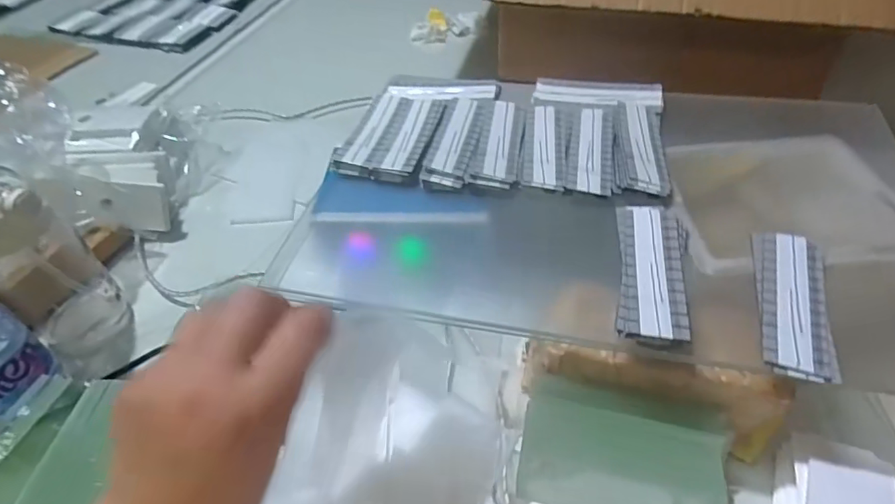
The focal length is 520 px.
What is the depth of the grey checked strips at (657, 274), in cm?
39.5
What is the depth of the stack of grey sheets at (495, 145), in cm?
51.4
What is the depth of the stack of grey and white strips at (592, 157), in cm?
50.0
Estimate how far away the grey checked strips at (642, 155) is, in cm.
49.5
